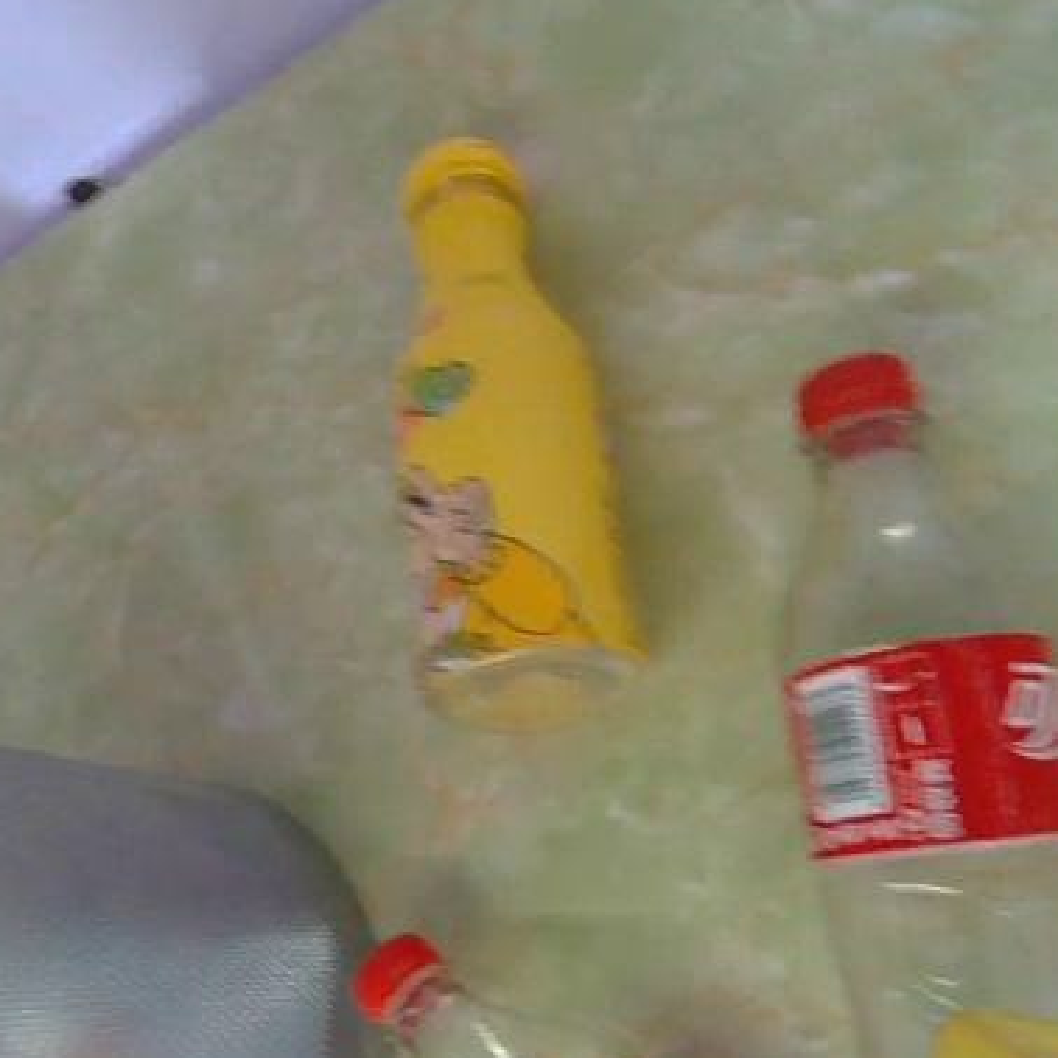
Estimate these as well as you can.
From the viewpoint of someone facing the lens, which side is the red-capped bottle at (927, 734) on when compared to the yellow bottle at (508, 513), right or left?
Left
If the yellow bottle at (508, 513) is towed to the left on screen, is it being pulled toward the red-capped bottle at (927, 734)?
No
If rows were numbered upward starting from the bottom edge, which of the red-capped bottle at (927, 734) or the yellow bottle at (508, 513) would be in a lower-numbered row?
The red-capped bottle
